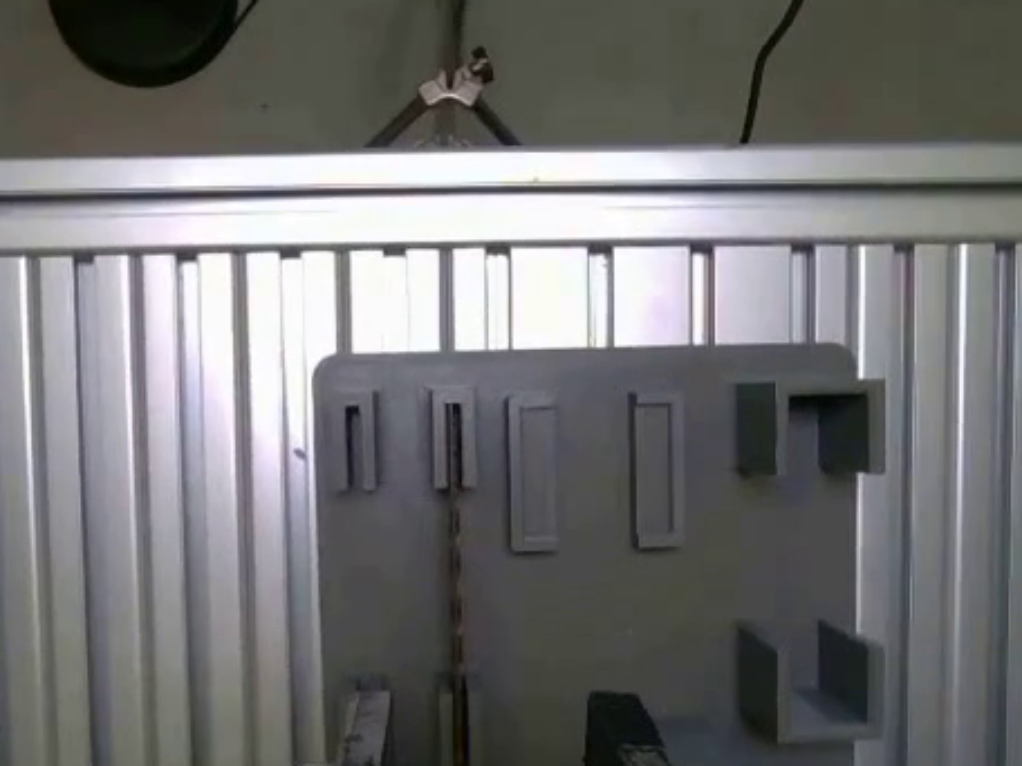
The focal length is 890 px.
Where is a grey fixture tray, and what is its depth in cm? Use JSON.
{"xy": [657, 496], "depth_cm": 33.0}
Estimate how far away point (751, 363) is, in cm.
33.5
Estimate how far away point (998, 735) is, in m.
0.351
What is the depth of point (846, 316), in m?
0.342
